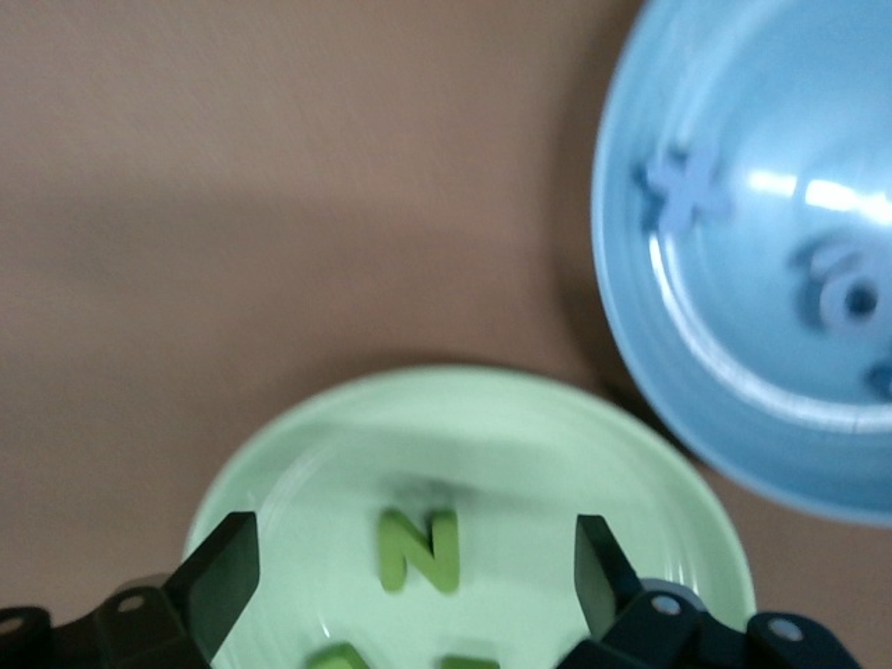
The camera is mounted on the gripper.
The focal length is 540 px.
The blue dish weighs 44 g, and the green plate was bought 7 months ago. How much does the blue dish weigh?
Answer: The blue dish weighs 44 g.
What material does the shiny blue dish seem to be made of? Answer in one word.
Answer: Plastic
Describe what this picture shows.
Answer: A black gripper is over a light green plate holding green letter-like pieces, next to a blue dish with blue pieces in it, on a brown surface.
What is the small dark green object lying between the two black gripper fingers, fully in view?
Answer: A letter N
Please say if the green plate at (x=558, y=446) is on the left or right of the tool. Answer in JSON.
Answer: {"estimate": "right"}
